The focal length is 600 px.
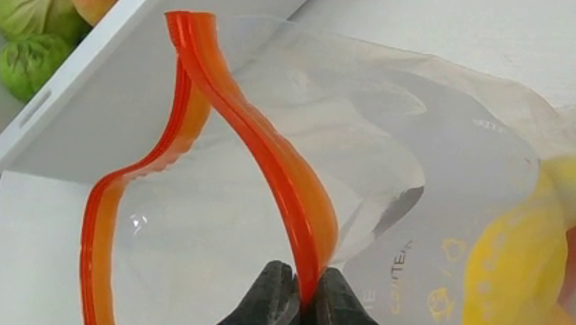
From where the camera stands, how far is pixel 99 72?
0.437 metres

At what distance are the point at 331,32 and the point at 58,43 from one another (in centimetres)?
26.9

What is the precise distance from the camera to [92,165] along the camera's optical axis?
528mm

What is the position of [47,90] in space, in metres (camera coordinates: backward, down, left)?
(-0.431, -0.050, 0.169)

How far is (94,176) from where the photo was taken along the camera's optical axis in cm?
54.5

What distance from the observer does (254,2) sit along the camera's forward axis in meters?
0.473

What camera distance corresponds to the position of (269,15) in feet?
1.621

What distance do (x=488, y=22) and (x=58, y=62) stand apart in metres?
0.387

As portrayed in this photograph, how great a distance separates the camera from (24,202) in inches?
26.52

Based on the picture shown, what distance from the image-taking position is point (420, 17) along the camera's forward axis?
451 mm

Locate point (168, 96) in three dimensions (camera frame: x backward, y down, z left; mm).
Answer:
(-508, -55, 99)

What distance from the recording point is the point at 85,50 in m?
0.421

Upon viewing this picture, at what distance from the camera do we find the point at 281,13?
502mm

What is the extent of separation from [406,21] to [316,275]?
0.369m

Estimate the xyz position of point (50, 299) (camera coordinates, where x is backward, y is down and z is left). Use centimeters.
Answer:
(-60.4, 13.9, 23.9)
